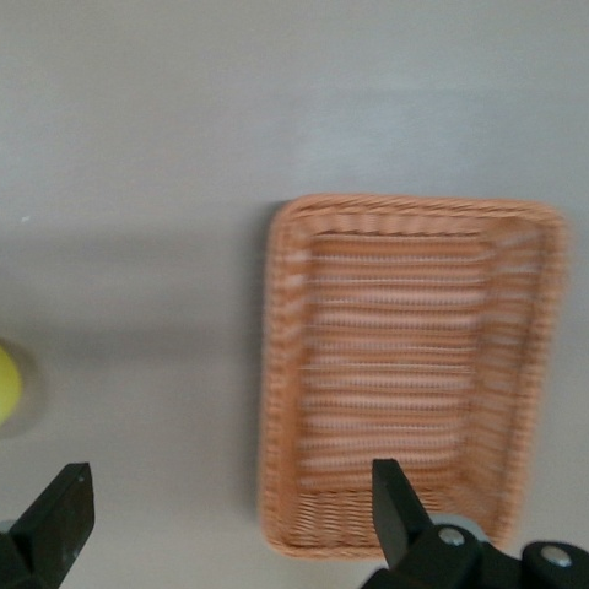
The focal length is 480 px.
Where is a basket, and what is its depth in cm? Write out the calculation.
Pixel: (412, 306)
Endpoints: (264, 374), (540, 383)
Span in pixels = √((540 - 264)² + (383 - 374)²) = 276 px
Physical span ≈ 24.5 cm
Depth = focal length · physical span / span in pixels = 480 · 24.5 / 276 = 42.6 cm
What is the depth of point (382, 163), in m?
0.430
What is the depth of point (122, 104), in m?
0.414
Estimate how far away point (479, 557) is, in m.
0.097
